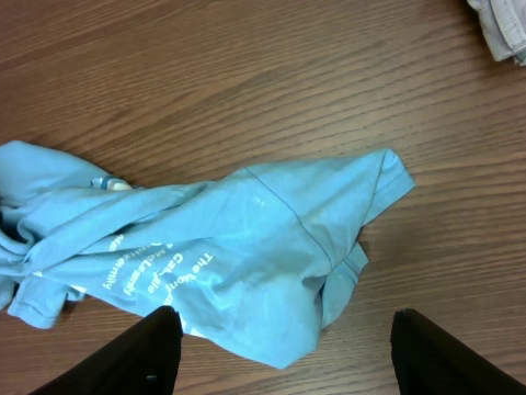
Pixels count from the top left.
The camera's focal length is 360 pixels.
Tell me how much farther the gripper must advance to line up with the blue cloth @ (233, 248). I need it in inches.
It's 7.9 inches.
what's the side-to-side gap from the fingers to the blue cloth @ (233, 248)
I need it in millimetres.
It's 48 millimetres left.
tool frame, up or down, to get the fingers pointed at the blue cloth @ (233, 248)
You'd move down.
